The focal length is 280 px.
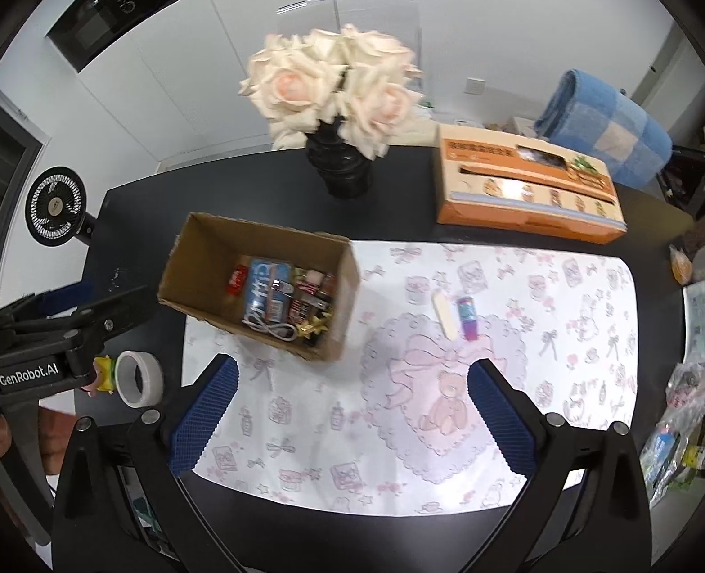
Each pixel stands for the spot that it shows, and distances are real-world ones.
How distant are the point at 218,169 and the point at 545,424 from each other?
22.20 inches

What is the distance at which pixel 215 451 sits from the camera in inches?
13.12

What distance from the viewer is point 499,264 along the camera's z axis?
0.36 metres

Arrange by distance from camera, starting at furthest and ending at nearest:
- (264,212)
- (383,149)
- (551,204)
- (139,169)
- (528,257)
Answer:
1. (139,169)
2. (264,212)
3. (528,257)
4. (551,204)
5. (383,149)

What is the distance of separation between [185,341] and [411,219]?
0.40 m

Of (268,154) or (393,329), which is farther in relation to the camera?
(268,154)

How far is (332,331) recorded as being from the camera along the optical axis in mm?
239

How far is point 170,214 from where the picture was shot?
0.44m

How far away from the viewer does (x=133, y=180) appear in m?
1.20

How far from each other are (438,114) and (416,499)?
140.5 centimetres

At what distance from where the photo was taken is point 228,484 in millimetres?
319

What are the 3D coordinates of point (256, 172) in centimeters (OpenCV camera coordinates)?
(-16.8, -19.8, 43.4)

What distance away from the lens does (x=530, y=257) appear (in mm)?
353

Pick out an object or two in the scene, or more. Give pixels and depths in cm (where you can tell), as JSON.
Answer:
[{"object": "orange carton", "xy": [526, 197], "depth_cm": 30.4}, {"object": "gold star clip", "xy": [312, 327], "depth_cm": 33.8}, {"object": "cream stick", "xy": [443, 314], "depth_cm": 34.3}, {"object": "open cardboard box", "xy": [346, 291]}, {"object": "tape roll", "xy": [137, 377], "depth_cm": 37.0}, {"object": "white patterned mat", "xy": [553, 309], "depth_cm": 33.2}]

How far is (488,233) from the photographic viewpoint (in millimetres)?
368

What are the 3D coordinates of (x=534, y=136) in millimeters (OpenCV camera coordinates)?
(848, -692, 943)

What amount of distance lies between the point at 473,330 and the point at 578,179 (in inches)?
11.69

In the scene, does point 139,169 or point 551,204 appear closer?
point 551,204
